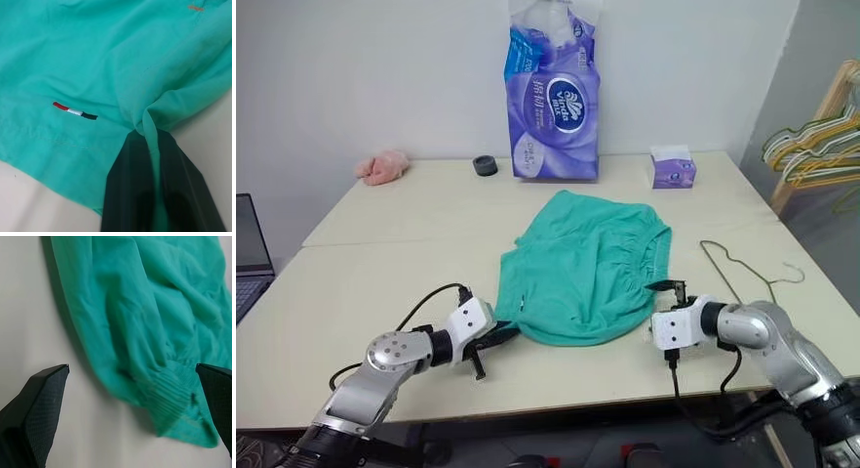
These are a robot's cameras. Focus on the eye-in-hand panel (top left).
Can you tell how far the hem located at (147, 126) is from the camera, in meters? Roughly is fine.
around 0.07 m
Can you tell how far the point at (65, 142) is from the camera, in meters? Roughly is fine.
around 0.11 m
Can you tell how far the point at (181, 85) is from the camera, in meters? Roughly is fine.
around 0.10 m
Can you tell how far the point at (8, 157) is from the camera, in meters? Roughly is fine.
around 0.11 m
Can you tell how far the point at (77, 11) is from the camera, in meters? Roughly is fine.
around 0.15 m
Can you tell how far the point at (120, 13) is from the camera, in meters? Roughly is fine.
around 0.15 m
